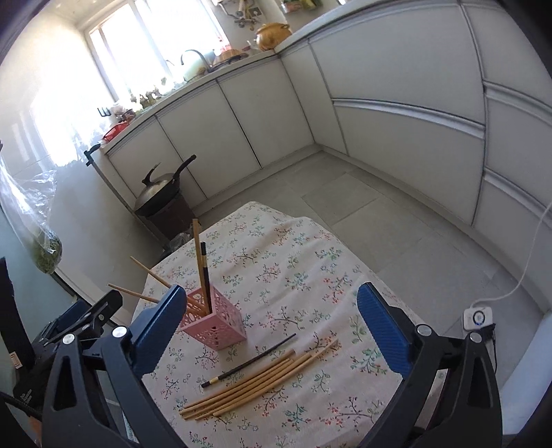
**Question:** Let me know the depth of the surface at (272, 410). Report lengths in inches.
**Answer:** 8.9in

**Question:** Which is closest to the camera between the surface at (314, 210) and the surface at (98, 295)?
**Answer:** the surface at (98, 295)

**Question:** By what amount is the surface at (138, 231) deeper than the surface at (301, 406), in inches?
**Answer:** 33.1in

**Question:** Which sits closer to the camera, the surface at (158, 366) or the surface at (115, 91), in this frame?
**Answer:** the surface at (158, 366)

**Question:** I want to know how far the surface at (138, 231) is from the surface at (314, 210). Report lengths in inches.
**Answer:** 38.4in

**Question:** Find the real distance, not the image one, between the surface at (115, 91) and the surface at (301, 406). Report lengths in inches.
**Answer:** 88.9in

